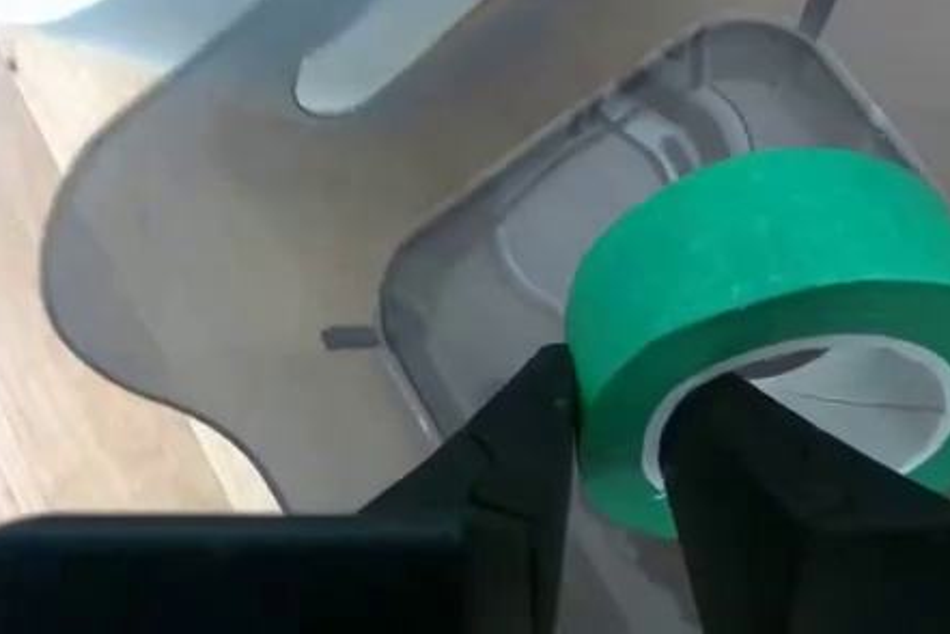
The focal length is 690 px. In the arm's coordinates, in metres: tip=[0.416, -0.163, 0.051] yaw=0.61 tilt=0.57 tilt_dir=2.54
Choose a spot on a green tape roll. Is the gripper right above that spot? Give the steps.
Green tape roll: pixel (798, 324)
Spot straight below the gripper: (608, 365)
Error right in the picture ≈ 0.025 m
Error up in the picture ≈ 0.004 m
Picture right, in the arm's axes = (cos(yaw), sin(yaw)) = (cos(0.61), sin(0.61)) = (0.820, 0.573)
Picture up, in the arm's axes = (-sin(yaw), cos(yaw)) = (-0.573, 0.820)
Move = error right × picture right + error up × picture up = 0.025 × (0.820, 0.573) + 0.004 × (-0.573, 0.820) = (0.018, 0.018) m
Goal = tip + move = (0.416, -0.163) + (0.018, 0.018) = (0.434, -0.145) m
Distance to move = √(0.018² + 0.018²) = 0.025 m
Lined up (within 0.02 m)? 0.025 ≥ 0.02, so no
